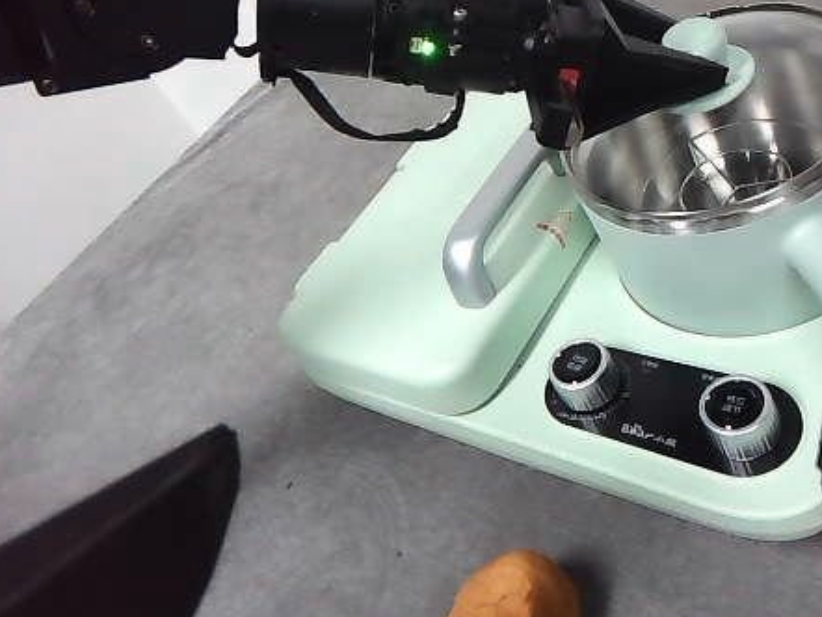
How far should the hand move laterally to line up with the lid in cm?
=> right 12.3 cm
